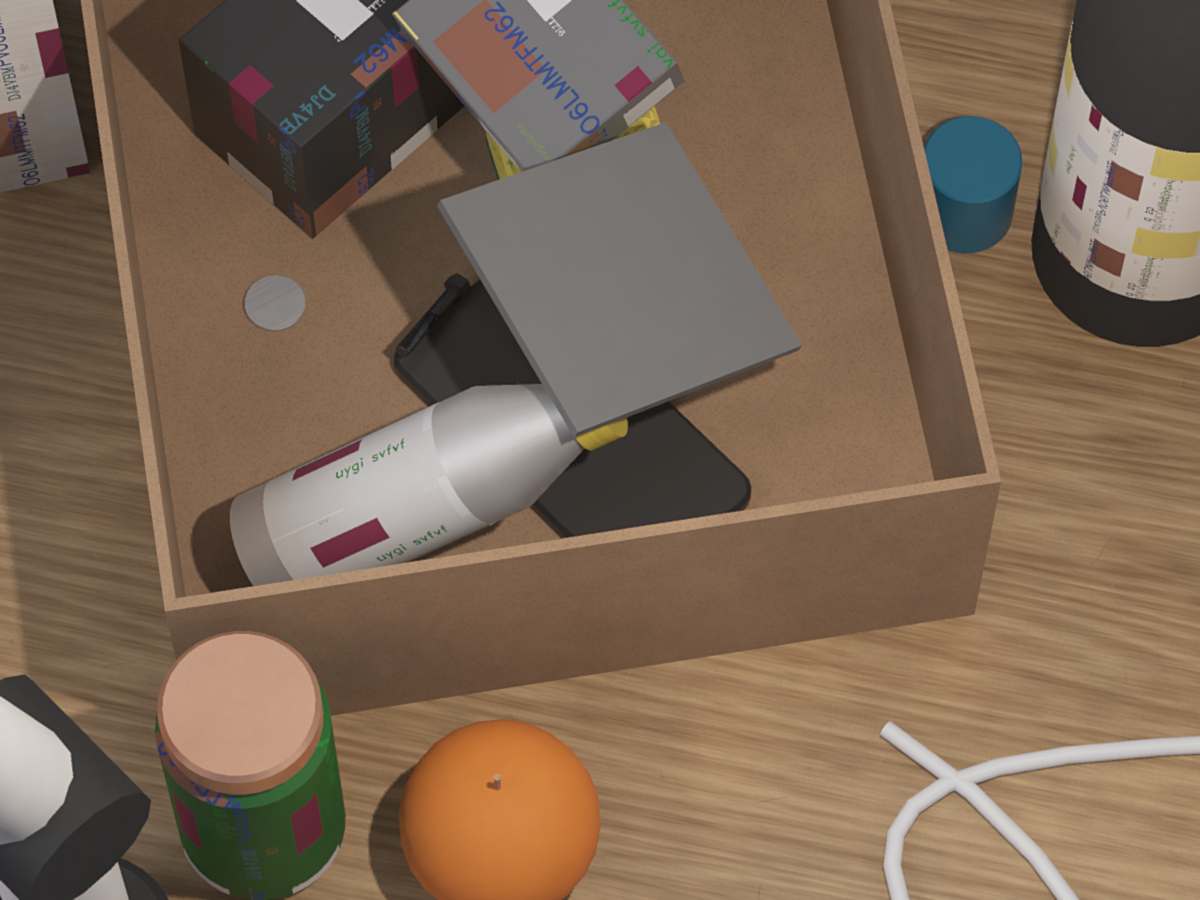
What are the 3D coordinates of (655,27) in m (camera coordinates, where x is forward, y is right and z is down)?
(1.745, 0.023, -0.172)

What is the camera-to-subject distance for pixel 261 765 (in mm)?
1480

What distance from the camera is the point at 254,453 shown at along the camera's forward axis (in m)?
1.662

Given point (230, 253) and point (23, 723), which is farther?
point (230, 253)

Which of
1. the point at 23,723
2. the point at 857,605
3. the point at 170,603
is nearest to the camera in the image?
the point at 23,723

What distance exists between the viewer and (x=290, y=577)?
159.5 cm

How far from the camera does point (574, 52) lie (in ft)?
5.305

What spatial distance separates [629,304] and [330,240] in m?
0.175

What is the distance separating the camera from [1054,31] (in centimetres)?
174.7

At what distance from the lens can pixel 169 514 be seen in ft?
5.220

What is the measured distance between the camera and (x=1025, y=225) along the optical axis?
1.709m

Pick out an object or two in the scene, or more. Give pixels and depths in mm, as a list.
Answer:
- bottle [409, 485]: 1572 mm
- box [543, 69]: 1617 mm

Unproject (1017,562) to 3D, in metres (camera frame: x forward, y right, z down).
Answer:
(1.646, 0.160, 0.043)

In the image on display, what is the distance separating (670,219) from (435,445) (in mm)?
125

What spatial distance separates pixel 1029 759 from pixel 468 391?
25.1 centimetres

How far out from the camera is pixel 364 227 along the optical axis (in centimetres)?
170.5

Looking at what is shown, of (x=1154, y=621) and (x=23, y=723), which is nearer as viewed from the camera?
(x=23, y=723)

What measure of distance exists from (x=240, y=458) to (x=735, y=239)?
0.214m
